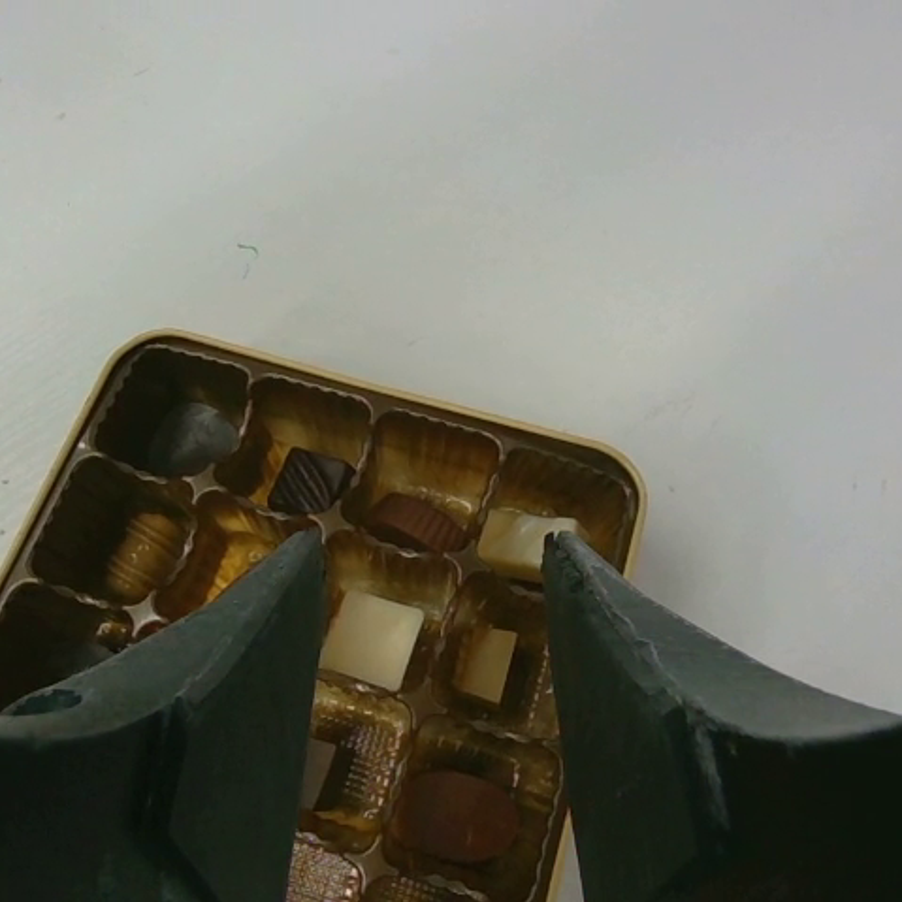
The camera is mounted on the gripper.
To drag the small shiny dimpled tray located at (236, 451) away from the centre of the photo, which way should it be pulled, right or left?
A. right
B. left

B

Measuring sideways from the small shiny dimpled tray located at (236, 451), which edge of the frame, right or left, could a ruler reach in the shortest distance?
A. left
B. right

A

